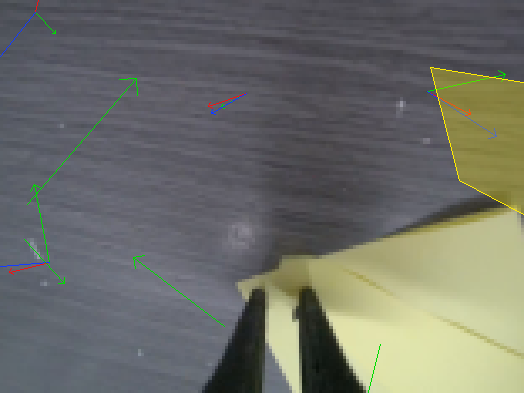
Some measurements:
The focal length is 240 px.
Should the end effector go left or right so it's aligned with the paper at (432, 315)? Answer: right
